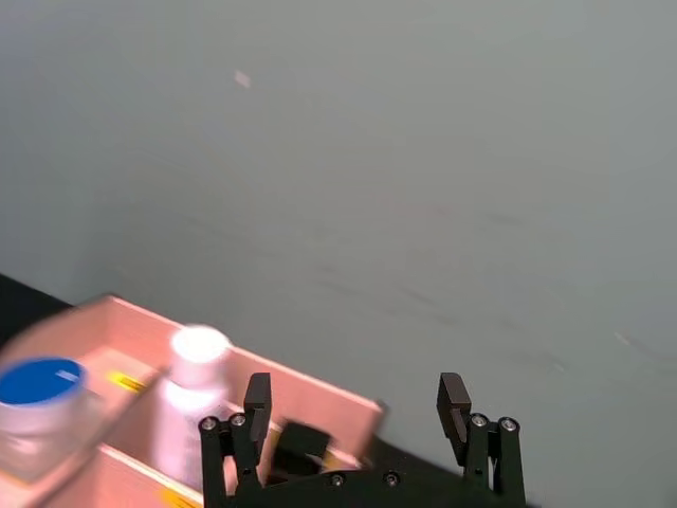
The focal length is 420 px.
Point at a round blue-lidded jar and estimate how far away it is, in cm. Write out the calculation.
Location: (40, 388)
Edges: (42, 357), (42, 433)
Apparent size = 433 - 357 = 76 px
Real size ≈ 4.8 cm
Distance = focal length * real size / apparent size = 420 * 4.8 / 76 = 26.5 cm
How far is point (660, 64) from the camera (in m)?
0.34
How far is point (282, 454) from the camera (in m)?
0.25
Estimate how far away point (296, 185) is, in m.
0.47
